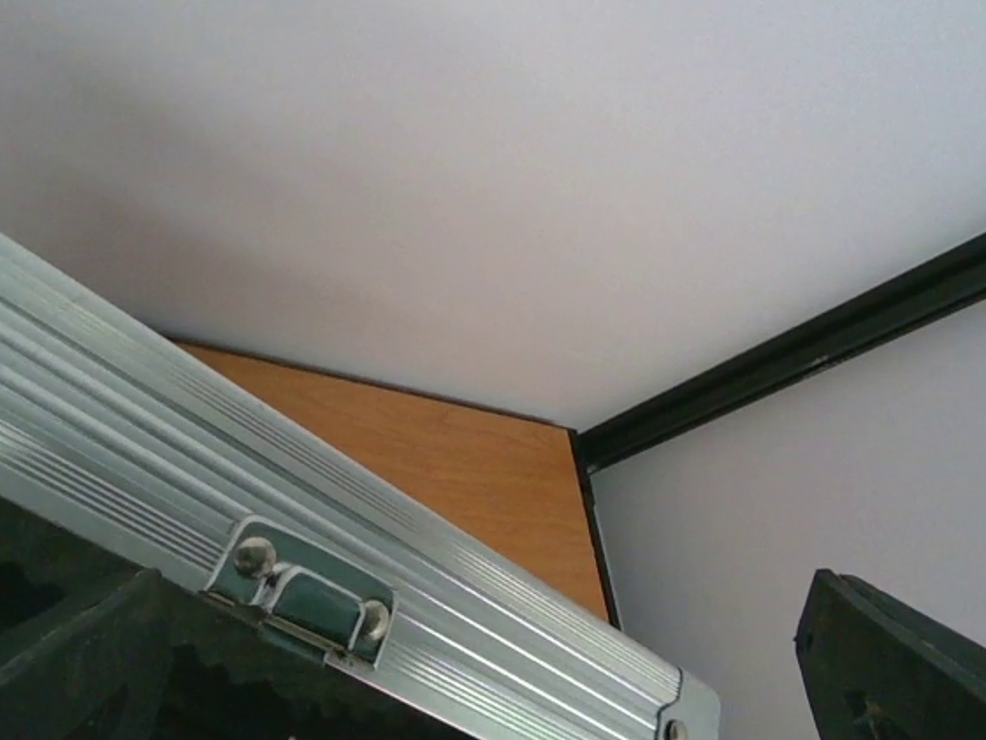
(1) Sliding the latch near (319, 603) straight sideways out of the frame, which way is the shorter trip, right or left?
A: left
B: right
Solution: A
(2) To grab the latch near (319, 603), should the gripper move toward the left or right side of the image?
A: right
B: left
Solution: B
